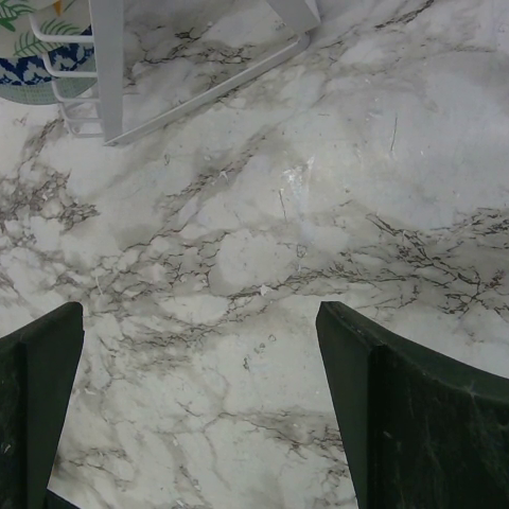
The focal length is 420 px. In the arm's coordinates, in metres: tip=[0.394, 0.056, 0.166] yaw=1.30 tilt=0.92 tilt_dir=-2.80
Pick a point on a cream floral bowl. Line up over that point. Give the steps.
Cream floral bowl: at (6, 37)
Spot straight below the gripper: (346, 252)
Error right in the picture ≈ -0.129 m
Error up in the picture ≈ 0.118 m
Picture right, in the arm's axes = (cos(yaw), sin(yaw)) = (cos(1.30), sin(1.30)) = (0.267, 0.964)
Picture up, in the arm's axes = (-sin(yaw), cos(yaw)) = (-0.964, 0.267)
Move = error right · picture right + error up · picture up = -0.129 · (0.267, 0.964) + 0.118 · (-0.964, 0.267) = (-0.148, -0.093) m
New position = tip + move = (0.394, 0.056) + (-0.148, -0.093) = (0.246, -0.037) m
Distance to move = √((-0.148)² + (-0.093)²) = 0.175 m
Lined up already (within 0.02 m)? 0.175 ≥ 0.02, so no
